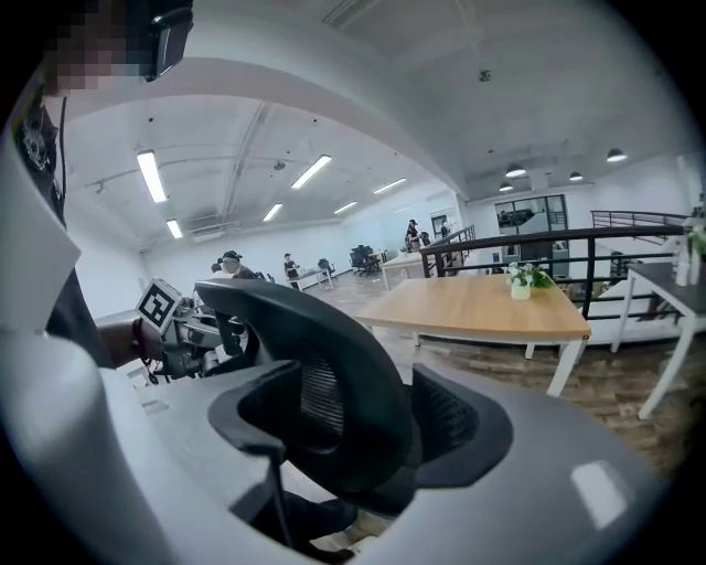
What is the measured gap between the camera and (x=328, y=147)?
11.685 ft

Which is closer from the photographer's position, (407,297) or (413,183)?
(407,297)

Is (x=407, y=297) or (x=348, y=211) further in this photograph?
(x=348, y=211)

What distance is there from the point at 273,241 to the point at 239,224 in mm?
1429

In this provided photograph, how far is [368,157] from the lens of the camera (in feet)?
14.760

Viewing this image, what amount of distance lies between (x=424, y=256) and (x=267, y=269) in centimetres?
610.6

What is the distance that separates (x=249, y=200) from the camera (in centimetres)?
501.0

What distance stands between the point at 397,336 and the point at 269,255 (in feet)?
19.414

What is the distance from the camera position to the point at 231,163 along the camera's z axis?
267.6cm

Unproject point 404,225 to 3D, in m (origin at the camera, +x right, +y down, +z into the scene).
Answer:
(2.127, -2.348, 6.559)

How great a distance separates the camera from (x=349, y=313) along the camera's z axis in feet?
11.731

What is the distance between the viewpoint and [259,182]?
4.201m

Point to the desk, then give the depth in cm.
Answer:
[485, 305], 82.2 cm

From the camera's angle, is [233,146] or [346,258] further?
[346,258]

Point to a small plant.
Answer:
(523,280)

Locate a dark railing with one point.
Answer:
[557, 235]

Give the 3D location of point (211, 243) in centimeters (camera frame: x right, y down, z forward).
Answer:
(-508.9, -140.0, 485.7)

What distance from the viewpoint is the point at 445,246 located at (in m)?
1.571

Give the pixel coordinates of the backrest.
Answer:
[330, 375]

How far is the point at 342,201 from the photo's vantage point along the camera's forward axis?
23.337 ft

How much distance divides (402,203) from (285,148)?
486.0 centimetres
